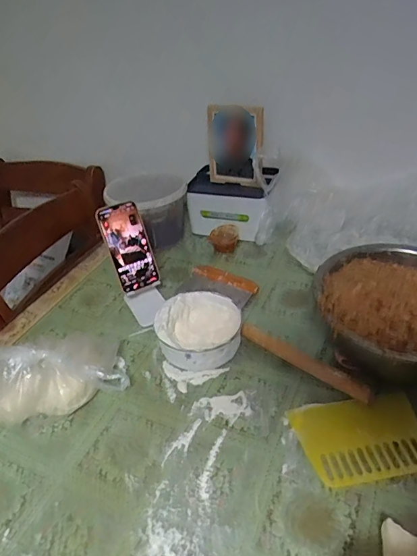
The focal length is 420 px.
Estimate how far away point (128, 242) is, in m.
0.760
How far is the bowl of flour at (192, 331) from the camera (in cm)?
69.1
